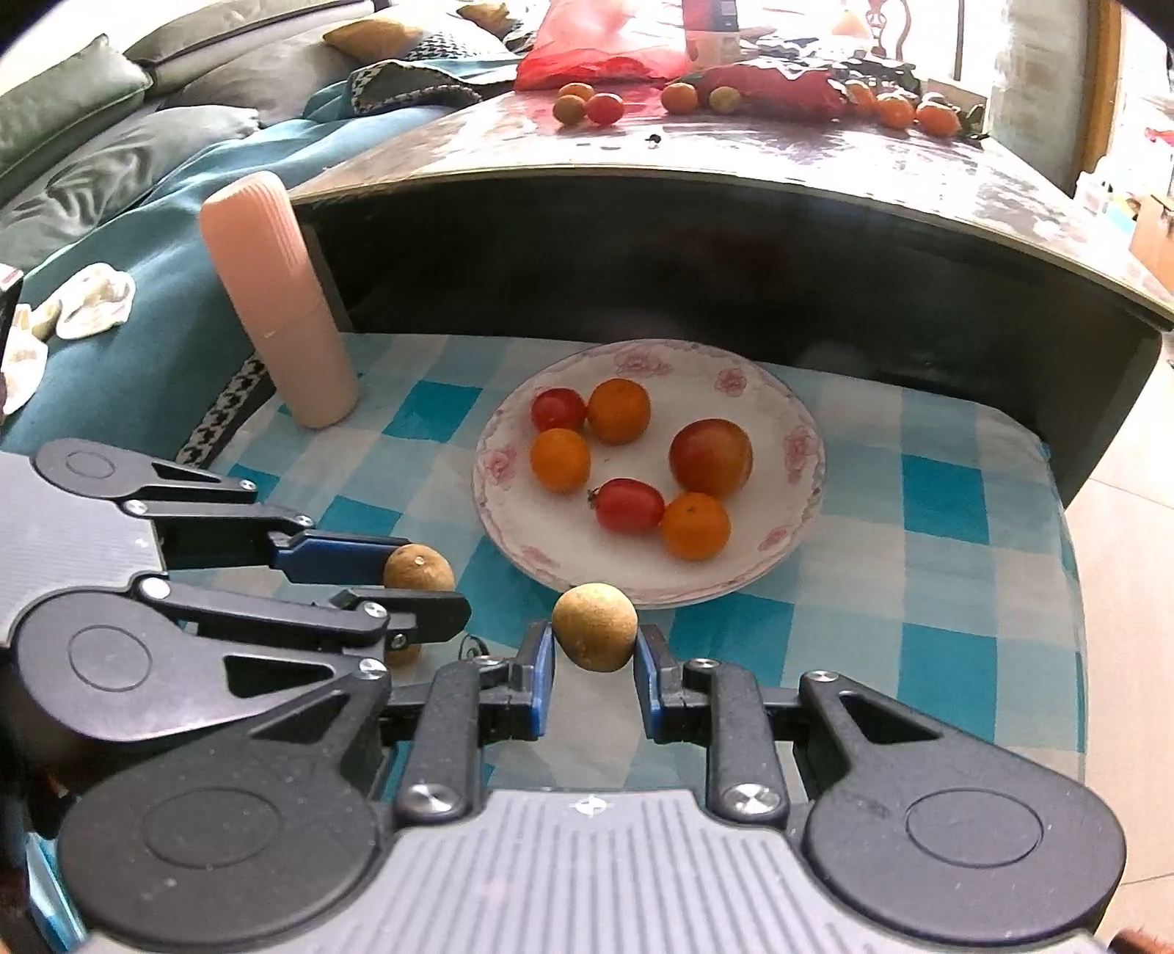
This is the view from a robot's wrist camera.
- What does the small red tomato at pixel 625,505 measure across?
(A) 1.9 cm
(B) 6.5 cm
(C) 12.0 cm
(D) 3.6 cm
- D
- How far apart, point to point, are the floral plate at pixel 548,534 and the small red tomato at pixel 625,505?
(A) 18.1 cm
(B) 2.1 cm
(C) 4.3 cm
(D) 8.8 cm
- C
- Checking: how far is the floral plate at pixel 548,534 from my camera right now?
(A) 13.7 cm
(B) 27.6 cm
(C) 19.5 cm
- B
